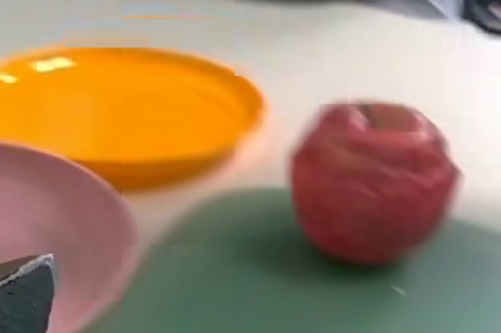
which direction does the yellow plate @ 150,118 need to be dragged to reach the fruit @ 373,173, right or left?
right
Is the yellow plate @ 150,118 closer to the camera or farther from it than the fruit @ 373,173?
farther
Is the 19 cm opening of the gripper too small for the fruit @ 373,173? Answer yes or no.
no
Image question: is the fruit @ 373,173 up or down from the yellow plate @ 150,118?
down
